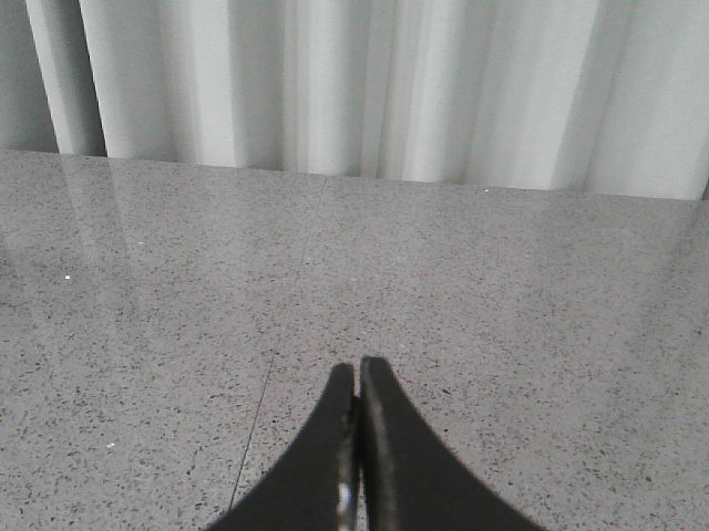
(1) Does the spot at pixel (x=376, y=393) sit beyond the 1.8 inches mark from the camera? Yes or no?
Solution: Yes
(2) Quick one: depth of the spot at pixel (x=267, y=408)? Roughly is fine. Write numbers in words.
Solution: Fourteen inches
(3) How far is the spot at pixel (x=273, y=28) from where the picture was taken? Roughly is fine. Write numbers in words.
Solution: Twenty-five inches
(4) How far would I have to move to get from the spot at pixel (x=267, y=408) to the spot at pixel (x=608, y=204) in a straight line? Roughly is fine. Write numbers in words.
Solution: Twenty inches
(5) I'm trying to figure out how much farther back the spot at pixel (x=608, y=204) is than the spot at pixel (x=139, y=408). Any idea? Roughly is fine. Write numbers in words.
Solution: Twelve inches
